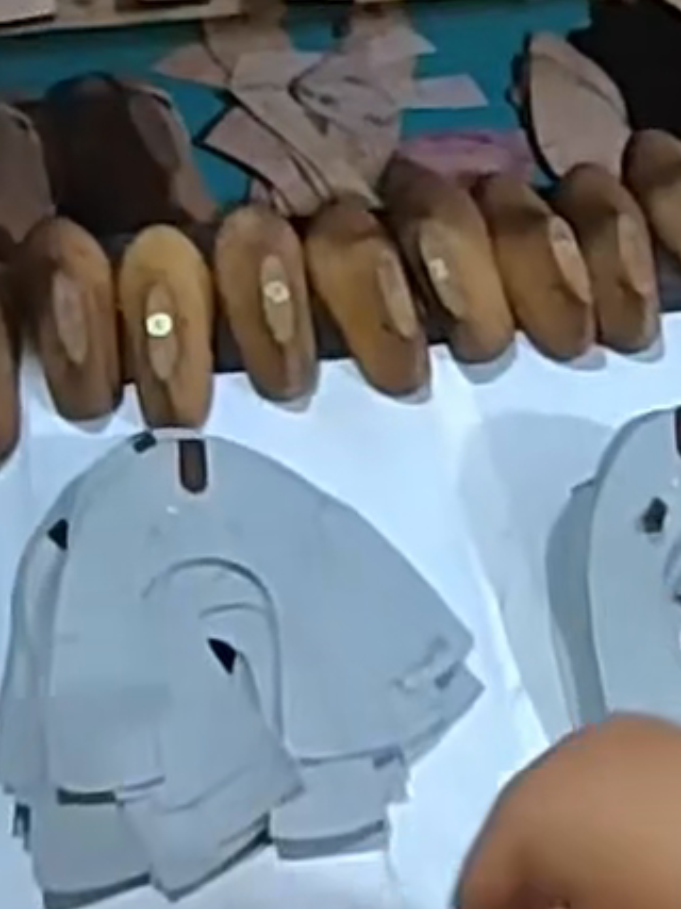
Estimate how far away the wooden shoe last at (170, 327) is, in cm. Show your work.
Edges: (165, 225), (164, 428)
Real size ≈ 11.2 cm
Size in pixels = √((165 - 164)² + (428 - 225)²) = 203 px
Focal length ≈ 1520 px
Distance from the camera = focal length · real size / size in pixels = 1520 · 11.2 / 203 = 83.9 cm
